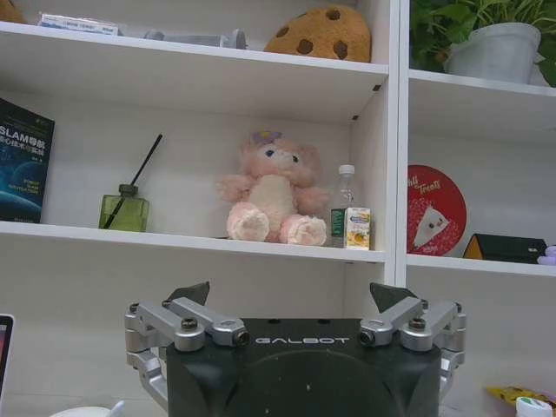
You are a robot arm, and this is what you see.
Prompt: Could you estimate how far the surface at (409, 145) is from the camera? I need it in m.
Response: 0.858 m or so.

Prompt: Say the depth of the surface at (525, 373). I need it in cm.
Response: Somewhere near 79.7 cm.

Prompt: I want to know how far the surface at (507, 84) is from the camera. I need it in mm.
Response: I'd say 639 mm.

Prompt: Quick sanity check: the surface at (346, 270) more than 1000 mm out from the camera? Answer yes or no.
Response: no

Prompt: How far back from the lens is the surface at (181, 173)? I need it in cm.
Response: The camera is 80.0 cm from the surface at (181, 173).

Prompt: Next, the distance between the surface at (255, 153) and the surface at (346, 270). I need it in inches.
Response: It comes to 13.2 in.

